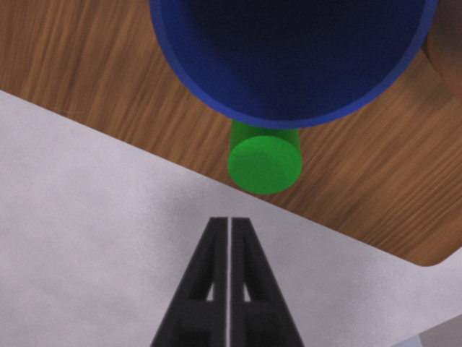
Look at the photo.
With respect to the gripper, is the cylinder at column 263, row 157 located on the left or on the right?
right
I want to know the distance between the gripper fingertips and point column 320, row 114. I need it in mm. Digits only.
54
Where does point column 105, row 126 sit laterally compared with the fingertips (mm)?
left: 76
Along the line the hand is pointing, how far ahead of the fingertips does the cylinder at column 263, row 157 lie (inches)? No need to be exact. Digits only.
3
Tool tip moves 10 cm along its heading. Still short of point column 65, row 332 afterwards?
yes
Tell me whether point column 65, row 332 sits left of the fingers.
yes
